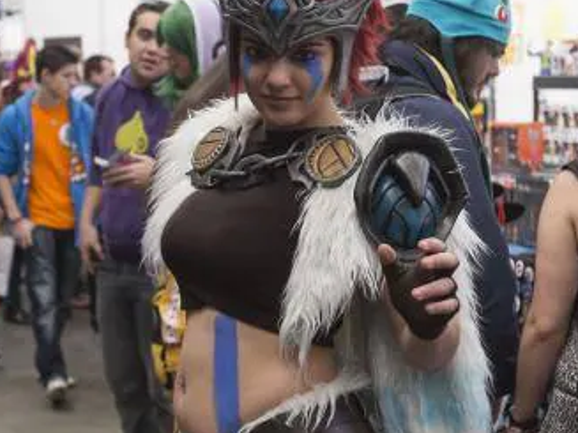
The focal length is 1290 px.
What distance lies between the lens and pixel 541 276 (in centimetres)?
229

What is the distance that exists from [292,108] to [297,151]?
0.06 meters

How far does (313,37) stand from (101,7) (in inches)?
365

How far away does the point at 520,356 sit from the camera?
7.78 ft

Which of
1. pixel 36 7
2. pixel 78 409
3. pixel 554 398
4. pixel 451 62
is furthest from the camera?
pixel 36 7

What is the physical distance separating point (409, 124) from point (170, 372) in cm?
114

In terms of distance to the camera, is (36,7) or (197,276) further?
(36,7)

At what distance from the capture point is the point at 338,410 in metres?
1.83

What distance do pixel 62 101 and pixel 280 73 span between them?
4.53 meters

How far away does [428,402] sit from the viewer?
6.10 feet

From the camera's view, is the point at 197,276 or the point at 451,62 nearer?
the point at 197,276

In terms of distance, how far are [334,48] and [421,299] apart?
0.43 metres

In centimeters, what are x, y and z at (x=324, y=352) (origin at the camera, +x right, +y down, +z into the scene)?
(5, 20, 187)

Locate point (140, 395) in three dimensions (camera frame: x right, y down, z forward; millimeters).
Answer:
(-508, 610, 4407)

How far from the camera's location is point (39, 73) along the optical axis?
20.1 ft

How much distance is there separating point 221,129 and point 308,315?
36cm

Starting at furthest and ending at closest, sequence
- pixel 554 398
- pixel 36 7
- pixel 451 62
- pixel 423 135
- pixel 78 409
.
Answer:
pixel 36 7 > pixel 78 409 > pixel 451 62 > pixel 554 398 > pixel 423 135

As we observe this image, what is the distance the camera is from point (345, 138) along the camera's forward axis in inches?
72.3

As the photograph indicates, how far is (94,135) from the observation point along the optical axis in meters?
4.50

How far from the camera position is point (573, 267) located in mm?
2270

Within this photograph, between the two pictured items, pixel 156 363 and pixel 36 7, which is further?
pixel 36 7

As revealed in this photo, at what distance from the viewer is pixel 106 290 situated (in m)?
4.33

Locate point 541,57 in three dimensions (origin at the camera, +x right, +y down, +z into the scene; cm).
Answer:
(115, -72, 588)
